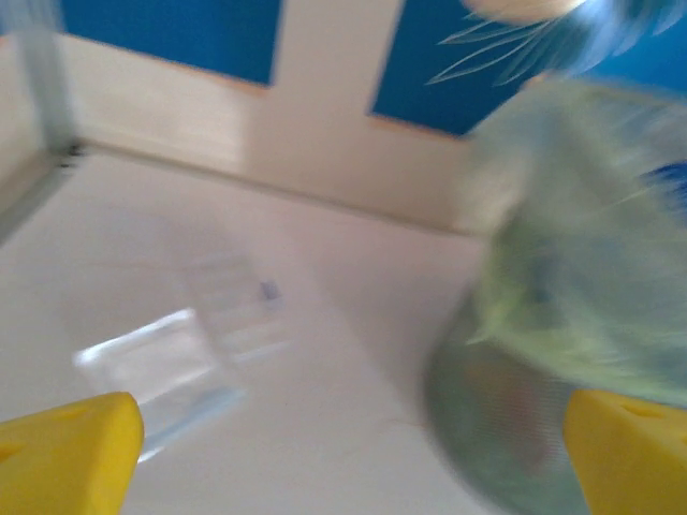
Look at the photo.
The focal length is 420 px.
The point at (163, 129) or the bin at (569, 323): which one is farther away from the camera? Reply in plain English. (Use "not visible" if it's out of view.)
The point at (163, 129), it's more distant.
